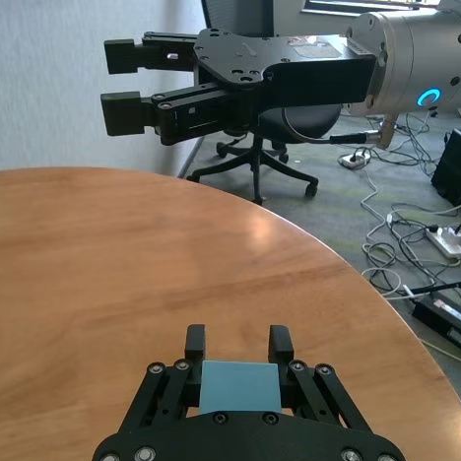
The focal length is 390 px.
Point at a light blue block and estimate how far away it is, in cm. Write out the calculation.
Pixel: (233, 386)
Edges: (201, 387), (279, 387)
Apparent size = 279 - 201 = 78 px
Physical size ≈ 2.6 cm
Depth = focal length · physical size / apparent size = 390 · 2.6 / 78 = 13.0 cm
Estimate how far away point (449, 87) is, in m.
0.219
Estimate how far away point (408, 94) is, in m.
0.217
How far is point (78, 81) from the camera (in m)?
0.843
